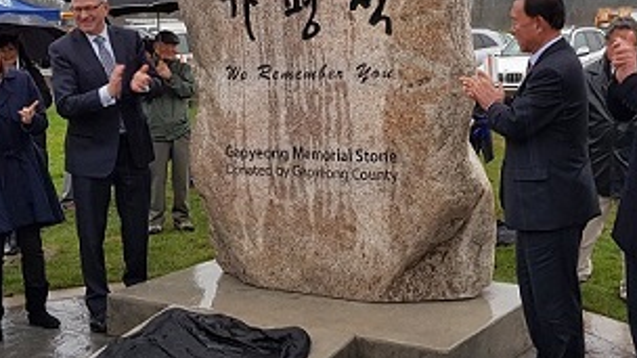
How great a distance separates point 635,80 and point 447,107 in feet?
4.62

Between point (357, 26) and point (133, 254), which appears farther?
point (133, 254)

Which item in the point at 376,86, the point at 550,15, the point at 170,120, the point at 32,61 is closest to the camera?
the point at 550,15

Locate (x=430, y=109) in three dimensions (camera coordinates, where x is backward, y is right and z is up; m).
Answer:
(-5.28, 0.61, 0.37)

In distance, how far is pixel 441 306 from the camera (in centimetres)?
548

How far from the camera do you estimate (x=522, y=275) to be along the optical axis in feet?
15.4

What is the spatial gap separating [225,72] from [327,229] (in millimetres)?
1178

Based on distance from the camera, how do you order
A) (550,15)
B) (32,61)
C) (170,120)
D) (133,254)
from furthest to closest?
(32,61) > (170,120) > (133,254) > (550,15)

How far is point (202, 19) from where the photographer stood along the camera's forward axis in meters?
6.07

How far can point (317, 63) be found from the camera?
563 centimetres

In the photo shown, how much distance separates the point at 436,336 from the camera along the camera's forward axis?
16.4ft

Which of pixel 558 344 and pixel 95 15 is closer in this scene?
pixel 558 344

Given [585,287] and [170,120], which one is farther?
[170,120]

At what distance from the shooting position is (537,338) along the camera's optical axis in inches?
184

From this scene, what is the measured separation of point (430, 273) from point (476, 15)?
4116 cm

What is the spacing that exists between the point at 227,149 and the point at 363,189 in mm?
969

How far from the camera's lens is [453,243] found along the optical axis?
553 centimetres

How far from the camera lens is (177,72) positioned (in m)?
9.26

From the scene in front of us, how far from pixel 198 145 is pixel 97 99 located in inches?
27.3

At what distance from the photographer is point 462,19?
531cm

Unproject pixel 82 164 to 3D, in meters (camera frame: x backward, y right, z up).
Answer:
(-6.04, -1.41, 0.09)

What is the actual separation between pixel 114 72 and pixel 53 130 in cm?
1212

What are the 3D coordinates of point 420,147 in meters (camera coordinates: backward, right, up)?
(-5.32, 0.55, 0.17)
